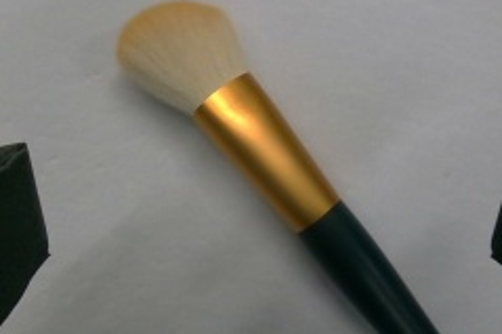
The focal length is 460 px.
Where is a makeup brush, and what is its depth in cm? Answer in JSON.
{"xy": [179, 53], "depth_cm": 12.9}
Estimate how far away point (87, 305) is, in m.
0.138
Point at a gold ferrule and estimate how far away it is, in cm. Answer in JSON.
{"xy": [238, 116], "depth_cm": 13.1}
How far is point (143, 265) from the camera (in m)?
0.140
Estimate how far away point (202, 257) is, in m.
0.141
